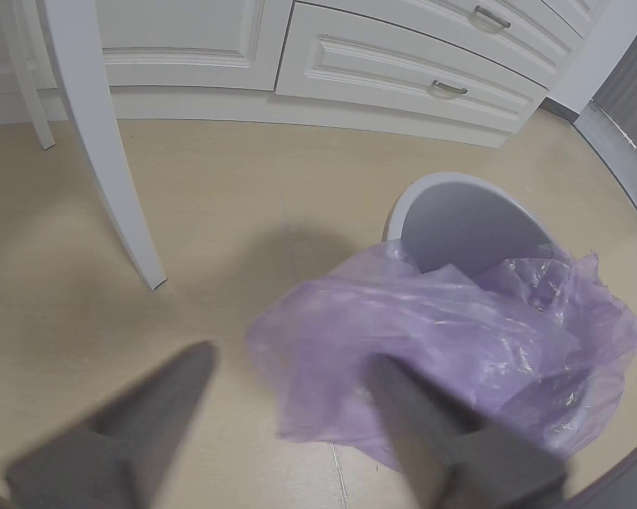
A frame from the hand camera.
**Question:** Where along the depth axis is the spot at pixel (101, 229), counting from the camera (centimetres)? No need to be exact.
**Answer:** It's roughly 34 cm from the lens.

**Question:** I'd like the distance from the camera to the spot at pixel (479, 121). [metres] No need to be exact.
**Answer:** The spot at pixel (479, 121) sits about 0.69 m away.

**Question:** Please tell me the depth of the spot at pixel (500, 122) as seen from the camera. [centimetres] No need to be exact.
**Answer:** It's roughly 70 cm from the lens.

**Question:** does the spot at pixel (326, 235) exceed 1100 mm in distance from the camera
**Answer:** No.

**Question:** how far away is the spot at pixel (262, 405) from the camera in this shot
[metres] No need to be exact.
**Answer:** I'd estimate 0.32 m.

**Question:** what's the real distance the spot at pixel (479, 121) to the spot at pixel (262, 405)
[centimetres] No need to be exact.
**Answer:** About 84 cm.

